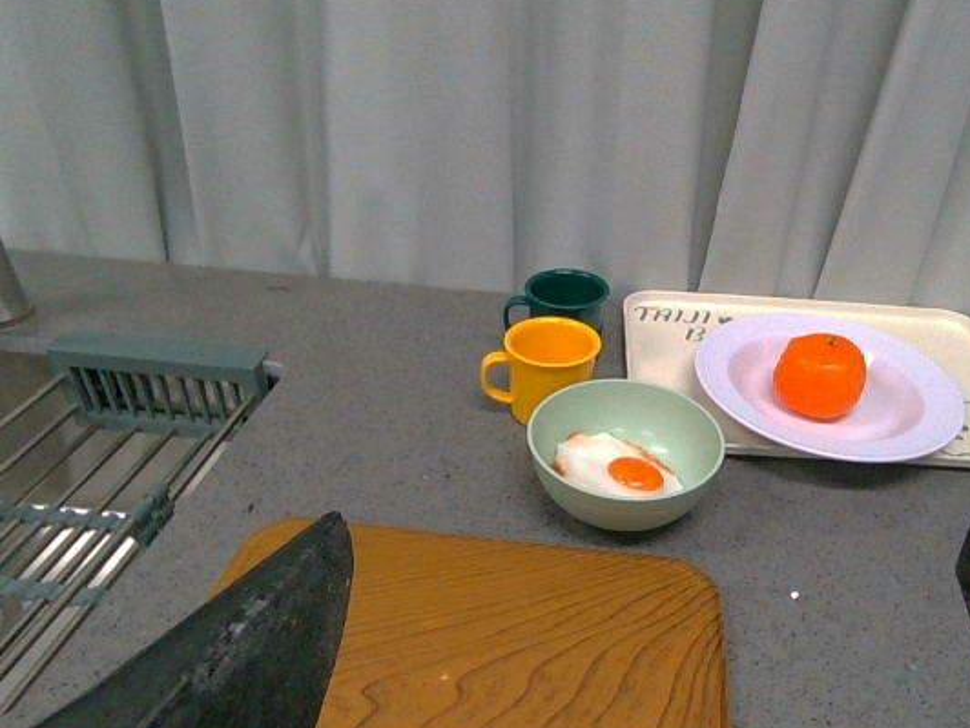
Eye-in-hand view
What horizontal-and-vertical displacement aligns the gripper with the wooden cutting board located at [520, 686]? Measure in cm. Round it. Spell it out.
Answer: Four centimetres to the left and twenty-five centimetres down.
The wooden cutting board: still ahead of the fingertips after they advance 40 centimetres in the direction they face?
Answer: No.
